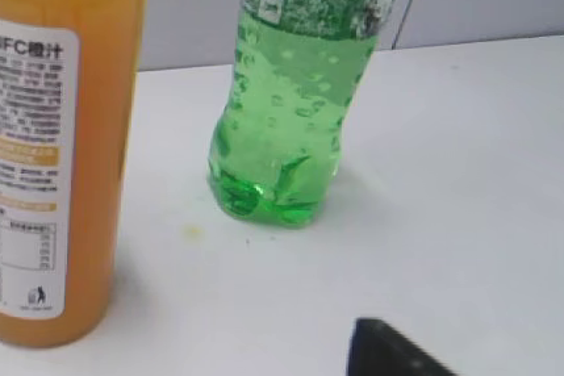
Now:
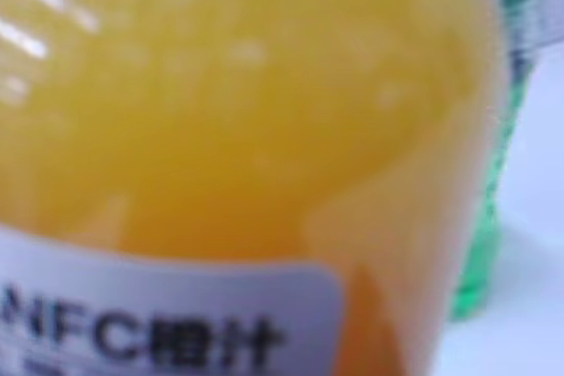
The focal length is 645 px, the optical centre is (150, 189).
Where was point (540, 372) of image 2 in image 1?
[338, 270]
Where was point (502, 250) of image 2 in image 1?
[339, 188]
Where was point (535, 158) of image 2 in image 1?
[386, 131]
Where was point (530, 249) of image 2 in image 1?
[360, 191]
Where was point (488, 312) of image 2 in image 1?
[314, 226]
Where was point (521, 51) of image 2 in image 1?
[374, 12]
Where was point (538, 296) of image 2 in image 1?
[354, 222]
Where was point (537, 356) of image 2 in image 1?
[339, 259]
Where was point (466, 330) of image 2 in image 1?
[293, 235]
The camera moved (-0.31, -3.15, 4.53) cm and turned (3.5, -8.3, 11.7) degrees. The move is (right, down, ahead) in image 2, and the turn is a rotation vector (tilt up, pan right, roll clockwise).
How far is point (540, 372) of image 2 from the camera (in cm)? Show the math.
Same point in image 1: (338, 270)
Lens distortion: small
Without the rotation = (338, 270) rotated by (-3.5, 8.3, -11.7) degrees = (464, 263)
Parallax in y = 263 - 372 = -109 px
Pixels from centre = 263 - 189 = 74 px
Depth = (focal length * move down - pixels from centre * move ahead) / parallax = (645 * (-3.15) - 74 * 4.53) / (-109) = (-2031.75 - 335.22) / (-109) = -2366.97 / (-109) = 21.7 cm
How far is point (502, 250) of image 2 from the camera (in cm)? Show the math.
Same point in image 1: (339, 188)
Lens distortion: small
Without the rotation = (339, 188) rotated by (-3.5, 8.3, -11.7) degrees = (445, 178)
Parallax in y = 178 - 250 = -72 px
Pixels from centre = 178 - 189 = -11 px
Depth = (focal length * move down - pixels from centre * move ahead) / parallax = (645 * (-3.15) - (-11) * 4.53) / (-72) = (-2031.75 - (-49.83)) / (-72) = -1981.92 / (-72) = 27.5 cm
